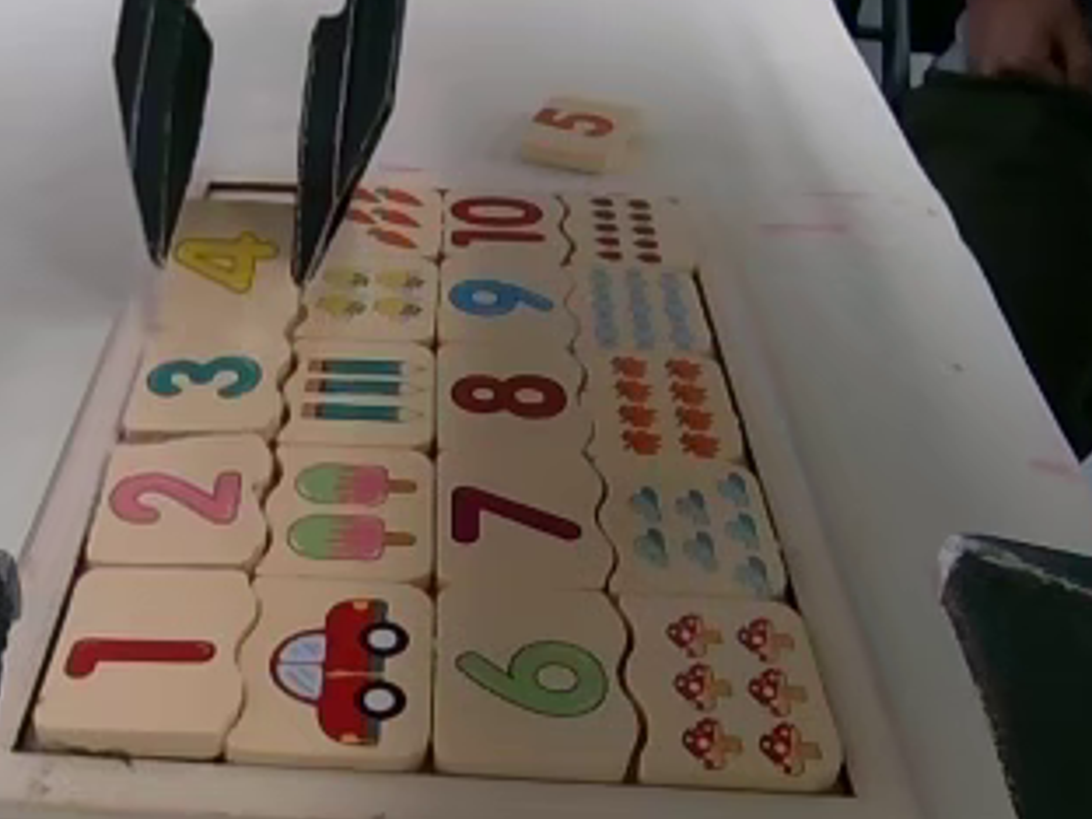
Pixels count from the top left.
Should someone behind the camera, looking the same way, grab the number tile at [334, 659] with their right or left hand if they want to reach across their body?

right

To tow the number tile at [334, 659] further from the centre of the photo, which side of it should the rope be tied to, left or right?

left

